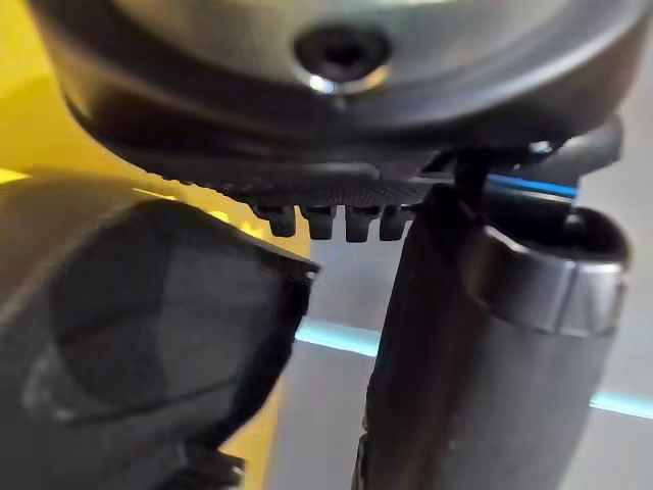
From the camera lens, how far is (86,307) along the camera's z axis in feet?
0.344

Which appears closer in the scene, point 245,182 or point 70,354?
point 245,182

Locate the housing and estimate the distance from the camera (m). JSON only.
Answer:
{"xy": [143, 338], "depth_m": 0.120}

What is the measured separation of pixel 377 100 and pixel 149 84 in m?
0.034

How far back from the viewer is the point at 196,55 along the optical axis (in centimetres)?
4.1

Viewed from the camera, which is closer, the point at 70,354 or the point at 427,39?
the point at 427,39

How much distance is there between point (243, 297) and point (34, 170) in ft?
0.306

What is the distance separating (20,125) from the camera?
98mm

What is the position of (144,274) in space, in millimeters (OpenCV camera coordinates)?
(-79, 5, 122)

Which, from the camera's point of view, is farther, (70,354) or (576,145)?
(70,354)

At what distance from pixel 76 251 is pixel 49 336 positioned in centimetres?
2.8

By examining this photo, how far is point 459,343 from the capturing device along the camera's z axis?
5.0 cm

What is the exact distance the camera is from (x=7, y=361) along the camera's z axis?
86 mm

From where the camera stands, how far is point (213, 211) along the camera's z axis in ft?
0.645

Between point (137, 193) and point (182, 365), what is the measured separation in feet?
0.254

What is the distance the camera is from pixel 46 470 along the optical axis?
0.303ft

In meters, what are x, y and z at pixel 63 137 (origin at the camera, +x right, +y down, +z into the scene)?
(-0.101, -0.045, 0.109)

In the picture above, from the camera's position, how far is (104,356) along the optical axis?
0.356ft
